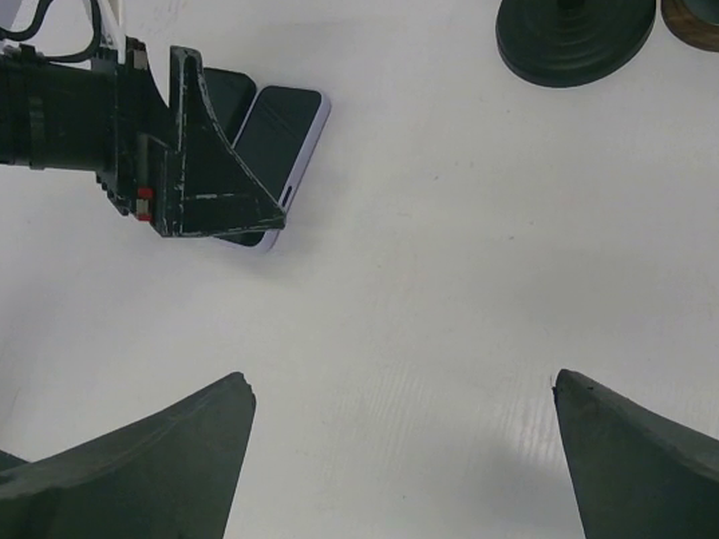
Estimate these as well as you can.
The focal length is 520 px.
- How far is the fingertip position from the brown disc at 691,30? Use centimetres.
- 35.1 centimetres
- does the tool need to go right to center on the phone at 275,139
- No
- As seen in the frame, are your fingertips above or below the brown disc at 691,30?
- Below
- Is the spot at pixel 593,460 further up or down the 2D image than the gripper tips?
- Down
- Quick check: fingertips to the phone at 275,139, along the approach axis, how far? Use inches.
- 12.6 inches
